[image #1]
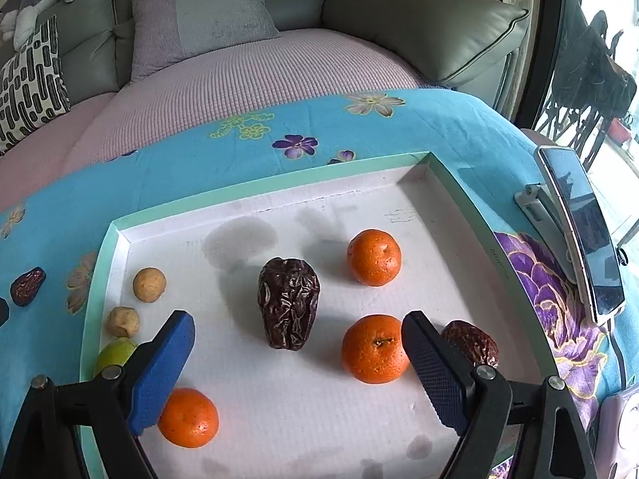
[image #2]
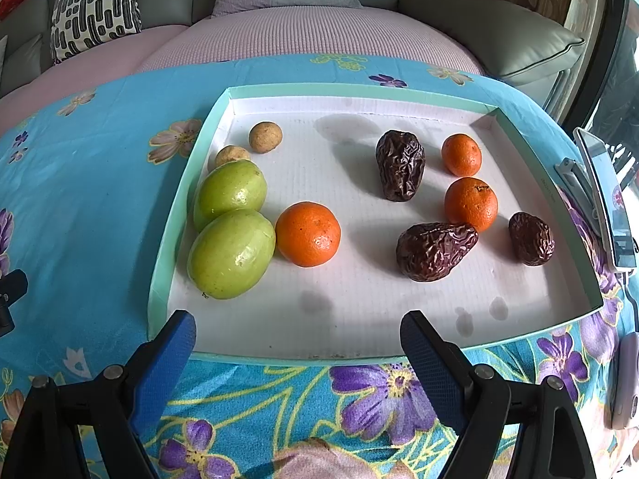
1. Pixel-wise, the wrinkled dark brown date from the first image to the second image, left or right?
Right
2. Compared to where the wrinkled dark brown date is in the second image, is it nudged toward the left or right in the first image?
Left
